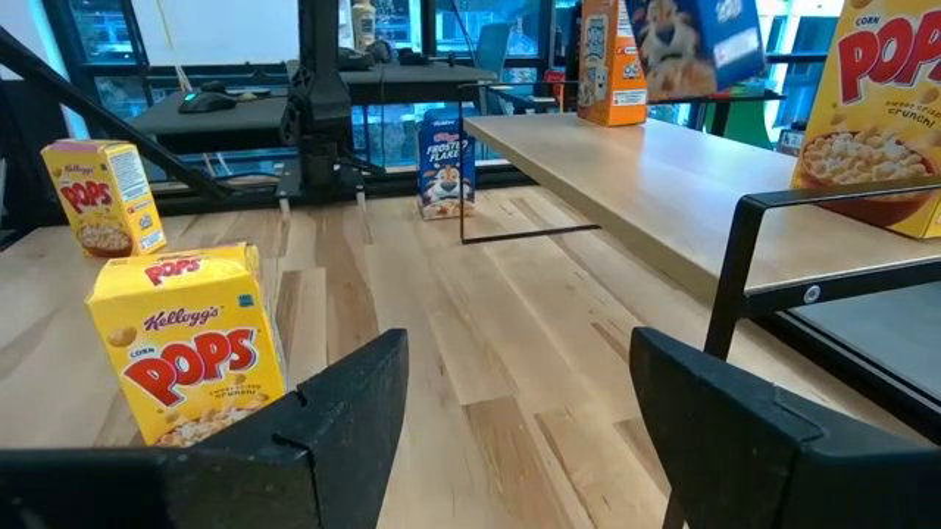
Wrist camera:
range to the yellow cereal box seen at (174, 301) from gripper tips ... 0.20 m.
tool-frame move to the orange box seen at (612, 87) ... Right: 0.11 m, up: 0.05 m and forward: 0.38 m.
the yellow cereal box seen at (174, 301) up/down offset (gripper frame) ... Down: 0.04 m.
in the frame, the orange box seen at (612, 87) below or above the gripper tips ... Above.
